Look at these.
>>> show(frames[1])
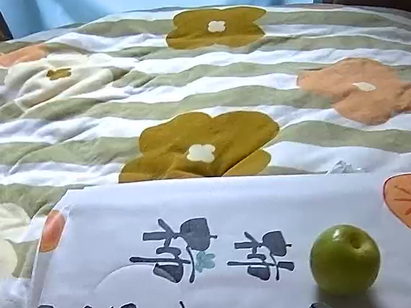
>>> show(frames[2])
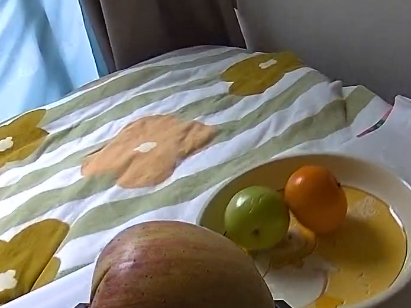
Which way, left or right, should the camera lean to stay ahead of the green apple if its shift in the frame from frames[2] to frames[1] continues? right
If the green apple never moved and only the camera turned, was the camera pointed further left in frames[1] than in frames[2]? yes
